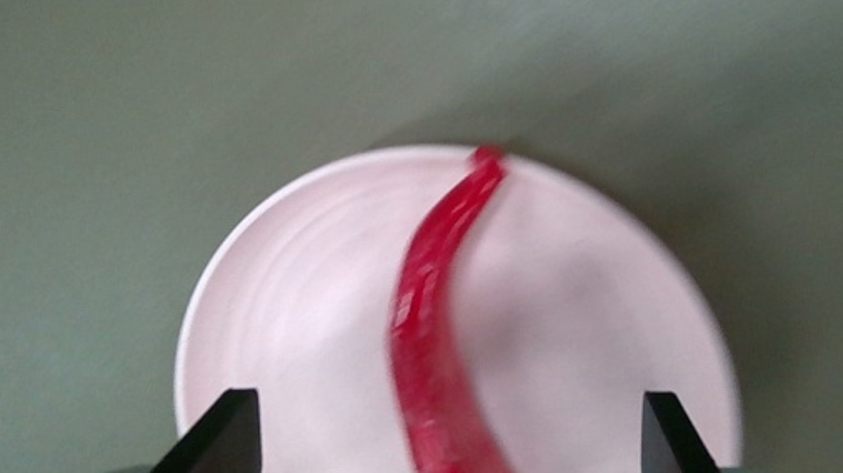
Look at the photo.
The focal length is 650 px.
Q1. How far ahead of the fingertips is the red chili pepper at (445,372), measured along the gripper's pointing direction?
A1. 3 inches

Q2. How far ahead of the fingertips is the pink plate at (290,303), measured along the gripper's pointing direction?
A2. 3 inches

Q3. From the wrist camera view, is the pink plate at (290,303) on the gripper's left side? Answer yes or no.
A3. yes

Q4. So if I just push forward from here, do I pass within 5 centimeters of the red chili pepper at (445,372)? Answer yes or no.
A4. yes

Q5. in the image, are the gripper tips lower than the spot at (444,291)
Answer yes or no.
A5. yes

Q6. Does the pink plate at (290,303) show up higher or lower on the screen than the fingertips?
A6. higher

